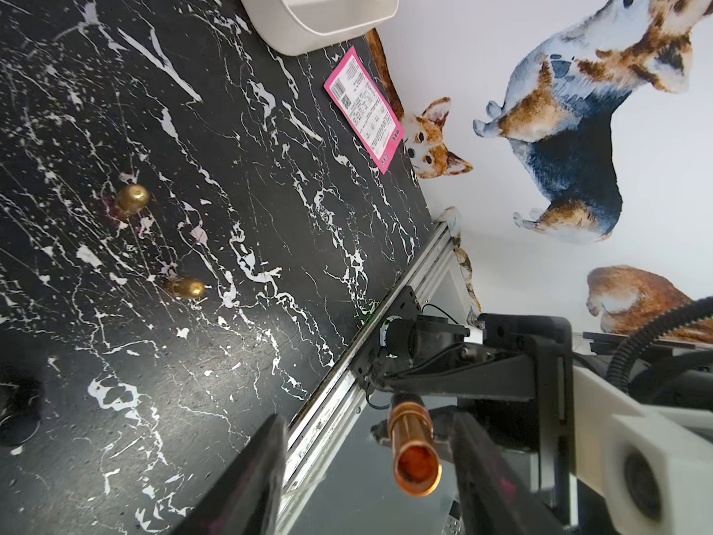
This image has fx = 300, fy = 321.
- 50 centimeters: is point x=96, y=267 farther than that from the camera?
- No.
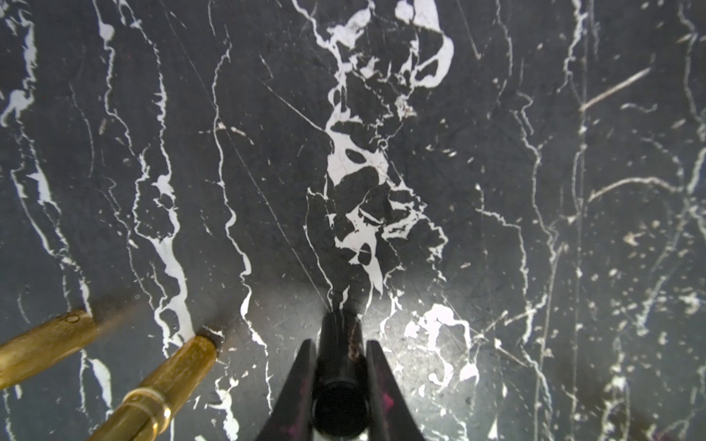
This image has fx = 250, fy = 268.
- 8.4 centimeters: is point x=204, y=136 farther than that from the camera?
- Yes.
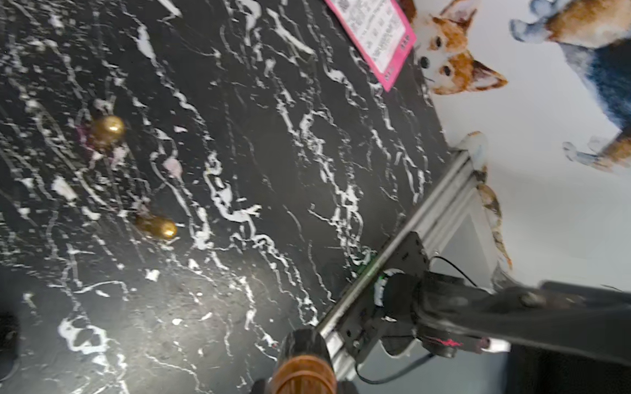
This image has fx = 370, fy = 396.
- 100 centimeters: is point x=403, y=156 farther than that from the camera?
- No.
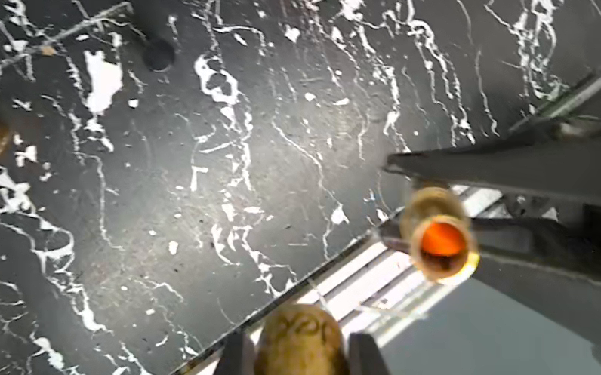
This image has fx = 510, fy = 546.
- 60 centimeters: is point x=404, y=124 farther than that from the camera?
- No.
